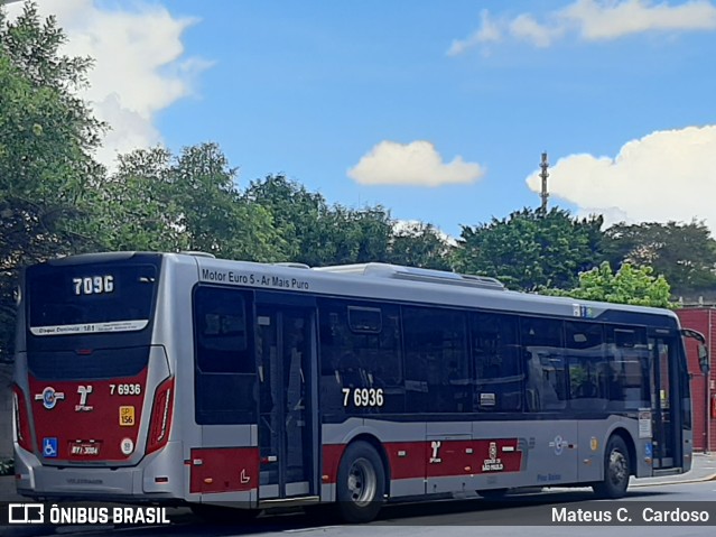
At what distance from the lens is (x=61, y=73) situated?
20252 mm

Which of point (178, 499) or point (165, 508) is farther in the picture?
point (165, 508)

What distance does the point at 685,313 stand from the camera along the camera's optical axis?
44.7m

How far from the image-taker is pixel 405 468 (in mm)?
18156

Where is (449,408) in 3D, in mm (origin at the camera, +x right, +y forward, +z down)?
(1408, 19187, 2147)

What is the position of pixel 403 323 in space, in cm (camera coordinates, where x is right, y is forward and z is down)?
(68, 1859, 82)

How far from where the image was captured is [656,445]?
24.1 meters

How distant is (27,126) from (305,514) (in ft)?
23.6

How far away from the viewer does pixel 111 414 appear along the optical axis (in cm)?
1516

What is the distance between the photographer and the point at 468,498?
2375 cm

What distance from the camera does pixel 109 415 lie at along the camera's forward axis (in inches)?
597

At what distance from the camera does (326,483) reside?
1686 cm

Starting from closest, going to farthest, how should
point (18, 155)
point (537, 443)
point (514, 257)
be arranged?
1. point (18, 155)
2. point (537, 443)
3. point (514, 257)

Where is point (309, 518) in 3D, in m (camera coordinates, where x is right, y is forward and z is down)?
(-0.71, 18.53, 3.70)

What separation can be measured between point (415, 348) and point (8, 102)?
268 inches

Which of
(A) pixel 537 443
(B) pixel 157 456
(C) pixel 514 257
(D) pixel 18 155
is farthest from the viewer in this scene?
(C) pixel 514 257

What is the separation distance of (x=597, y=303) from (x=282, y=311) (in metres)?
8.46

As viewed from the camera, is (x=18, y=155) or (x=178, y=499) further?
(x=18, y=155)

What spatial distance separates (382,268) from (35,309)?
5253mm

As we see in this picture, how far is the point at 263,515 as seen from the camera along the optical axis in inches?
768

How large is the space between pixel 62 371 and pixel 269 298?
9.20ft

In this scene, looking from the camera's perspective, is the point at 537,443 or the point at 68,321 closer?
the point at 68,321

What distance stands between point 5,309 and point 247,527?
5.58 m
